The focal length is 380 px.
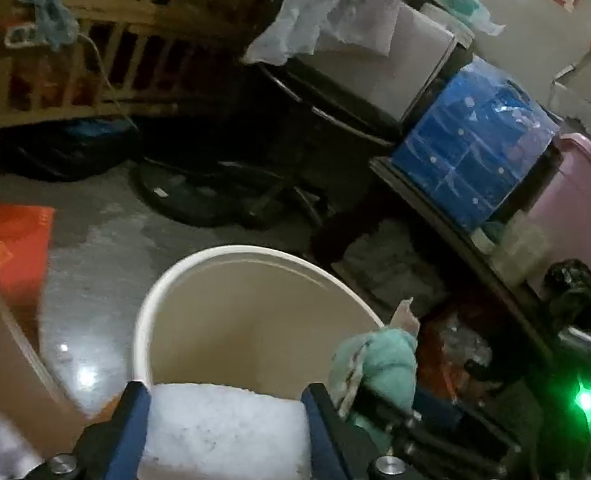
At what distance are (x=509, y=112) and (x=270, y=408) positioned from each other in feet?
3.03

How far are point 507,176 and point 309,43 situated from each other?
564 millimetres

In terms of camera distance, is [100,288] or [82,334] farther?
[100,288]

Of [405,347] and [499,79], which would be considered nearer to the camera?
[405,347]

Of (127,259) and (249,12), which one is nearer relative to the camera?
(127,259)

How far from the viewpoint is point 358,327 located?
38.4 centimetres

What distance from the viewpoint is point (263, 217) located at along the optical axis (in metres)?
1.26

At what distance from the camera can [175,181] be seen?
1152mm

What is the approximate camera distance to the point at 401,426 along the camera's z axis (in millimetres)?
191

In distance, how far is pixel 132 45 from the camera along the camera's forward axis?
85.7cm

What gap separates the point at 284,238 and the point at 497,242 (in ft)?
2.31

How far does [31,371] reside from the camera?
180 millimetres

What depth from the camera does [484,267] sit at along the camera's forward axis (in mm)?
817

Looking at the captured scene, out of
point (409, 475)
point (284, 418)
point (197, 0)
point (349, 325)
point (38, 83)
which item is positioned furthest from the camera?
point (197, 0)

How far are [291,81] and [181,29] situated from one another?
0.34 m

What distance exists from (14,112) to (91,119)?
24.9cm

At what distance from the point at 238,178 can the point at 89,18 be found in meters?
0.76

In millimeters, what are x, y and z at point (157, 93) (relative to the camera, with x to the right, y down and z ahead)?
(-394, -457, 1047)

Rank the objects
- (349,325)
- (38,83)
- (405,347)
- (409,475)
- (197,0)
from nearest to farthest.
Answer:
(409,475)
(405,347)
(349,325)
(38,83)
(197,0)

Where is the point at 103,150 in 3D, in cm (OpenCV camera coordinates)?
(-53.7, -27.6, 98.4)

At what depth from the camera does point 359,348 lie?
244 millimetres

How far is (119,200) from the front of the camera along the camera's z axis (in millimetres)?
1020

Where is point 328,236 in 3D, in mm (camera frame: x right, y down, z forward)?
(93, -12, 1073)
